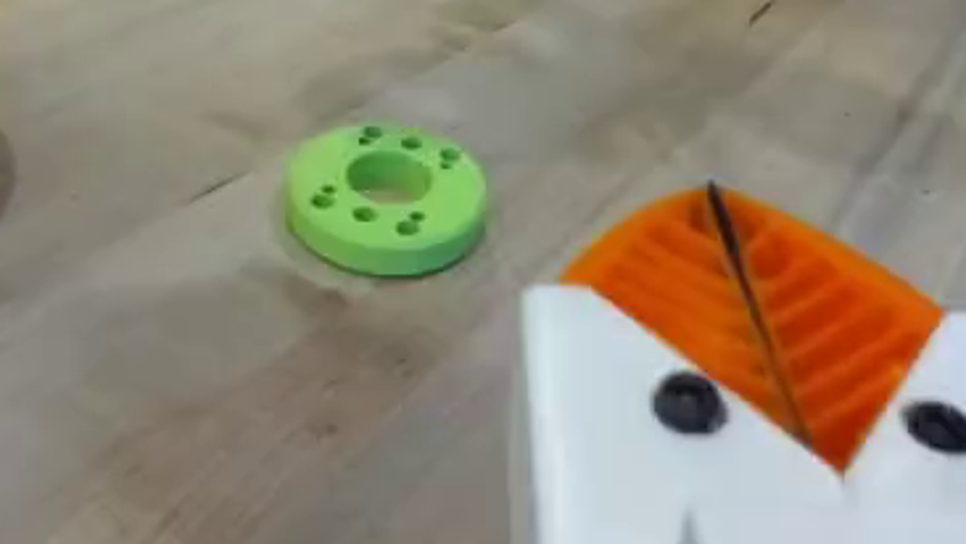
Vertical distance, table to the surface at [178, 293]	0 cm
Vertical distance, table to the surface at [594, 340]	21 cm
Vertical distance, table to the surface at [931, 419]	22 cm
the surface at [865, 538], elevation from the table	23 cm
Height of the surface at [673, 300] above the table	21 cm
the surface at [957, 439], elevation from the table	22 cm
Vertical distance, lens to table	29 cm
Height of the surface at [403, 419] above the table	0 cm
